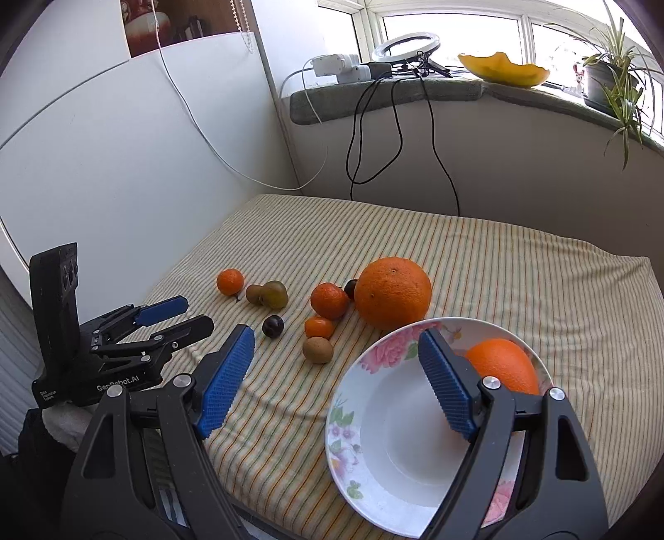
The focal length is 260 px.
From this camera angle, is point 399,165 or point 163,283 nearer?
point 163,283

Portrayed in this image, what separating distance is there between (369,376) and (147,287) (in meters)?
0.420

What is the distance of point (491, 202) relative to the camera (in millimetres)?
433

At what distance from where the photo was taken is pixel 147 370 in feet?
0.394

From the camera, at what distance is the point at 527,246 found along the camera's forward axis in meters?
0.277

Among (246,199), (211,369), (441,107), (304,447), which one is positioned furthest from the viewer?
(246,199)

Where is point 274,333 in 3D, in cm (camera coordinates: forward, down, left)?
(25.6, 7.3, 6.1)

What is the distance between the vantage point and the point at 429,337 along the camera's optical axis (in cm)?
10.2

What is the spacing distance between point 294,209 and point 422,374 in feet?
1.202

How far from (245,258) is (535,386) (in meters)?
0.398

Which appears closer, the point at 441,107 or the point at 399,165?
the point at 441,107

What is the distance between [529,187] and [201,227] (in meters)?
0.651

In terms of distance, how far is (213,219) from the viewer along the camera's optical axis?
0.484 m

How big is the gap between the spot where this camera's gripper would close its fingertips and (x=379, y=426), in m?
0.107

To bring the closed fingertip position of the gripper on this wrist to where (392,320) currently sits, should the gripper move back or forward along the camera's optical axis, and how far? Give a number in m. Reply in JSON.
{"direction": "forward", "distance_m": 0.087}

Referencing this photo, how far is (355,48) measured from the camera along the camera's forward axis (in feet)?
2.822

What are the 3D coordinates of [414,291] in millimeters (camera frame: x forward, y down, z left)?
(215, 25, -71)

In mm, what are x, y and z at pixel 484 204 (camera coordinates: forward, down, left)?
(446, -121, -307)

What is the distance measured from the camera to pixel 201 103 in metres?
0.379

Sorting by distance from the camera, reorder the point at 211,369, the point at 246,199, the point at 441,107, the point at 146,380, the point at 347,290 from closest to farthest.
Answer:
the point at 211,369 → the point at 146,380 → the point at 347,290 → the point at 441,107 → the point at 246,199

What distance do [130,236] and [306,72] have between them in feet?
1.830

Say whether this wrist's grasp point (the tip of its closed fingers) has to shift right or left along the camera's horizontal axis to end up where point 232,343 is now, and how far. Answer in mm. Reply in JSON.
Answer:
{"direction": "left", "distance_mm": 42}

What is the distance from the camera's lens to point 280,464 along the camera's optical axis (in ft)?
0.536

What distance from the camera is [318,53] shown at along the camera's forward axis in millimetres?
579

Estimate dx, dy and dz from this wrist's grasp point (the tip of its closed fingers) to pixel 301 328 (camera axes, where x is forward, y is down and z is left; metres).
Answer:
(0.141, 0.034, 0.035)

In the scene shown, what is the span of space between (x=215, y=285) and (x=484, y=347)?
348 millimetres
